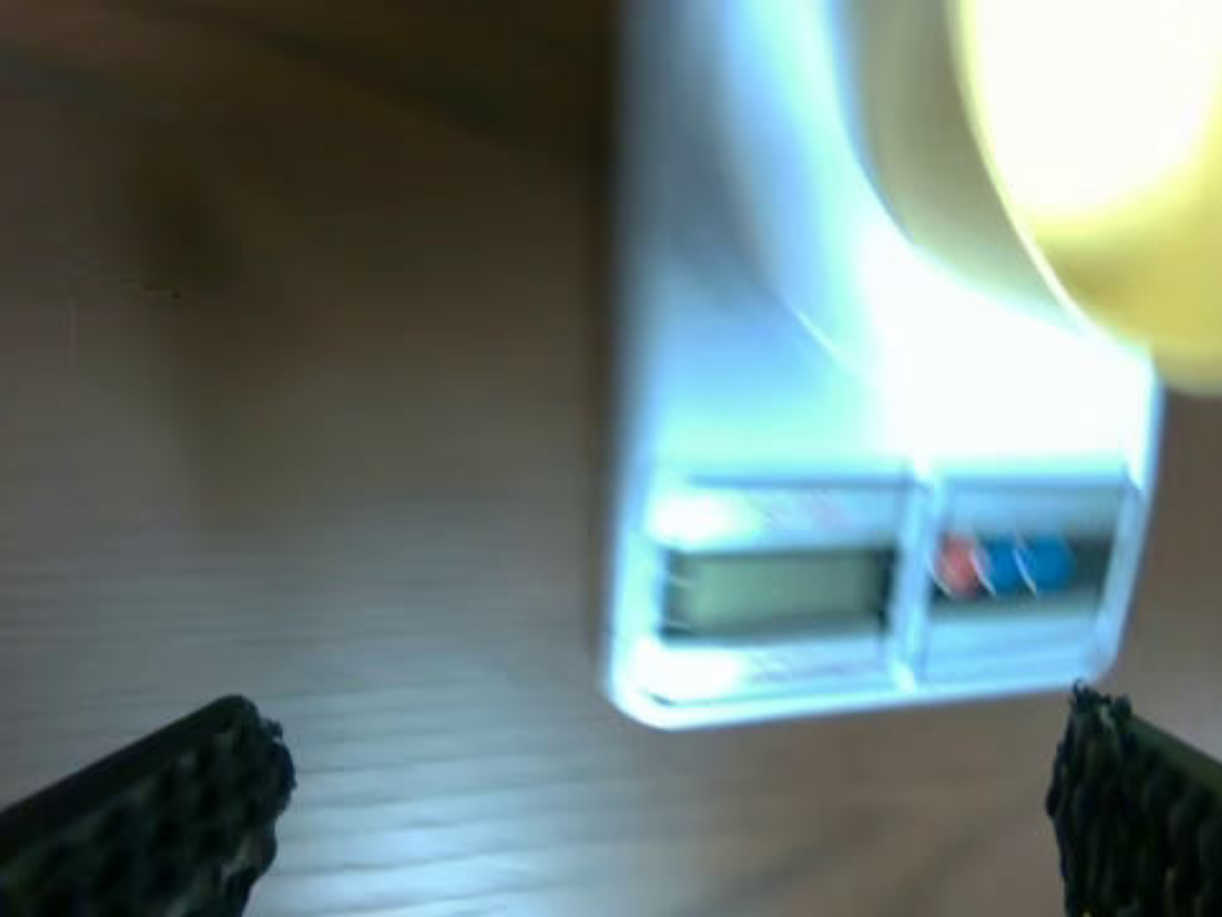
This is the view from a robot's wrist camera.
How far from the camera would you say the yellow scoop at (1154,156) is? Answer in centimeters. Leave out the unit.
18.5
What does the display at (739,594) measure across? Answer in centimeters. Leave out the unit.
1.8
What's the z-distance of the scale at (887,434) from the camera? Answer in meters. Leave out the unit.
0.198
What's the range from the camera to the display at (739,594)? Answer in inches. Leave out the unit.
7.6
